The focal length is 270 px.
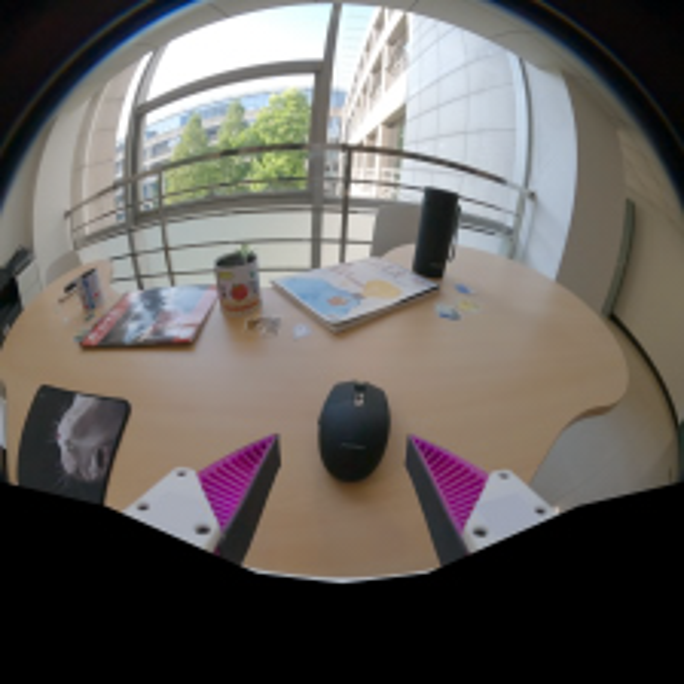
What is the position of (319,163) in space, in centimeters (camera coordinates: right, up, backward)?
(-14.4, 110.3, -138.7)

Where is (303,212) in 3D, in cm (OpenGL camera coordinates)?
(-25.1, 83.9, -158.7)

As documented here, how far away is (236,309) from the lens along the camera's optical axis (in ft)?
1.33

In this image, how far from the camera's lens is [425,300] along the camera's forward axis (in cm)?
49.0

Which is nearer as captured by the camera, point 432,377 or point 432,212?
point 432,377

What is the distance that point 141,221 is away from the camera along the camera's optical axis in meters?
1.48

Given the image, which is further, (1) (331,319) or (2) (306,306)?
(2) (306,306)

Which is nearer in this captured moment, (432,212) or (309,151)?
(432,212)

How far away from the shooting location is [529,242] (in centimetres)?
152.3

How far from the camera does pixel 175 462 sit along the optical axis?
198 mm

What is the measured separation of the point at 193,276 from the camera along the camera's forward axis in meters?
1.77

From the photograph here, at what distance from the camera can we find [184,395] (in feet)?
0.87

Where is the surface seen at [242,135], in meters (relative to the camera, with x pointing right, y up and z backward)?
(-0.652, 1.343, -1.254)

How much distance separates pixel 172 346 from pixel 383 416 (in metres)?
0.31

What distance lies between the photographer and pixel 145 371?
0.29m

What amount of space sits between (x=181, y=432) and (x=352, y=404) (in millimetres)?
179

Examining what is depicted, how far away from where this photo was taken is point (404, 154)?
4.246 feet

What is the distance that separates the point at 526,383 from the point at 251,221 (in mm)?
1782

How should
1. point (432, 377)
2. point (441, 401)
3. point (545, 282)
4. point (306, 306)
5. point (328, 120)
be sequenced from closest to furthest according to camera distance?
1. point (441, 401)
2. point (432, 377)
3. point (306, 306)
4. point (545, 282)
5. point (328, 120)

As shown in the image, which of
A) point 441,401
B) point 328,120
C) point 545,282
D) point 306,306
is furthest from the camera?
point 328,120

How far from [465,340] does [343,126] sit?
1.66m

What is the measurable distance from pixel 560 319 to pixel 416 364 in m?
0.49

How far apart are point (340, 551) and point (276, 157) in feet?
6.00
